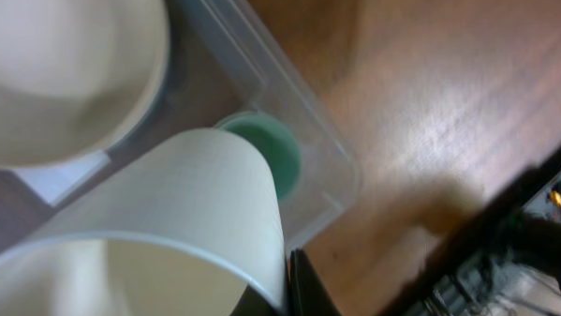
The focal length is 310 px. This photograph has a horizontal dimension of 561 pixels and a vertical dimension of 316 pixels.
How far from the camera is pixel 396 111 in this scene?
1.145 feet

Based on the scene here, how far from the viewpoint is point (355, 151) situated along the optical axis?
1.133 ft

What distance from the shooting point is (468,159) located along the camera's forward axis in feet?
1.22

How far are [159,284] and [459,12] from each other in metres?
0.41

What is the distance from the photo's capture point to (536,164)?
0.39m

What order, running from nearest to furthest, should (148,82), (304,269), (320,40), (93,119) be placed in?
(304,269) < (148,82) < (93,119) < (320,40)

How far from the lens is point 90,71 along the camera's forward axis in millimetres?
270

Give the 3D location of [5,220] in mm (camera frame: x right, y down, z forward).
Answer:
(-261, 59, 292)

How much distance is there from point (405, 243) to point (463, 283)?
85mm

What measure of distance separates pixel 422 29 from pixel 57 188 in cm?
42.1

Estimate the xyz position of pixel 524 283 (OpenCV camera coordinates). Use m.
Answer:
(0.327, 0.168, 0.394)

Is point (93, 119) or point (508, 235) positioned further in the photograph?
point (508, 235)

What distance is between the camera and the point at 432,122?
359mm

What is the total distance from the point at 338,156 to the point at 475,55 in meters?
0.21

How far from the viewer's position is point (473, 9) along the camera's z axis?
352 mm

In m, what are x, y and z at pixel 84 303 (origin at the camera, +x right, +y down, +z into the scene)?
(-0.062, 0.046, 0.097)

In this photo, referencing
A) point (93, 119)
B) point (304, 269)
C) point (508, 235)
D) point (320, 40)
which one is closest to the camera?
point (304, 269)

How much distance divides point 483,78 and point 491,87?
0.02m

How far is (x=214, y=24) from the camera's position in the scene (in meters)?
0.30

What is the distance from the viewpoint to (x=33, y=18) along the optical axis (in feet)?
0.84

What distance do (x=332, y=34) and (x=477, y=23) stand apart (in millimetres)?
183

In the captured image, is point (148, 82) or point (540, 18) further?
point (540, 18)
